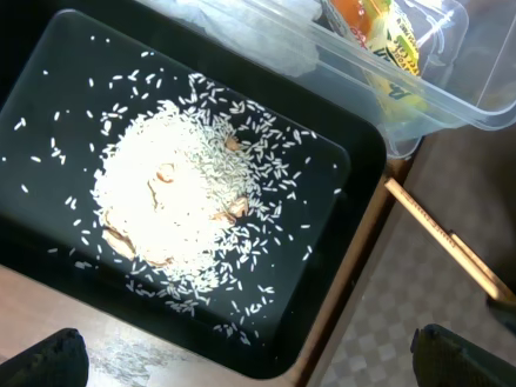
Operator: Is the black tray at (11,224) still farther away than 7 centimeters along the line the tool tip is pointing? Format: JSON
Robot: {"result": true}
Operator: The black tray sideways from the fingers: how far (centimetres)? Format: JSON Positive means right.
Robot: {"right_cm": -16.7}
